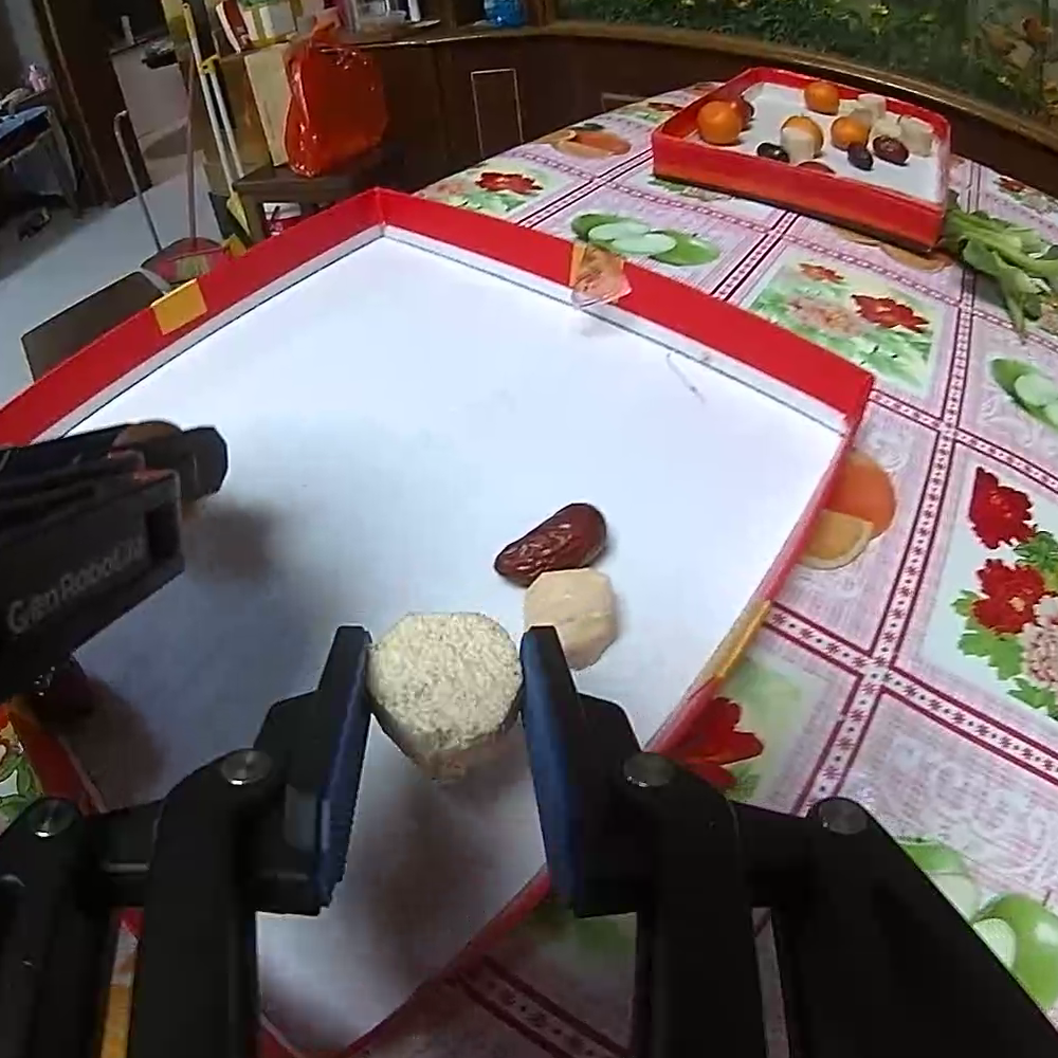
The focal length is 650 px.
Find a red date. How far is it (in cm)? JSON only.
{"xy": [552, 544], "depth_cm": 17.1}
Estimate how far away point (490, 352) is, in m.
0.256
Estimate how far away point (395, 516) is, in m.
0.203
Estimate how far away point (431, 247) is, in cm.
31.7
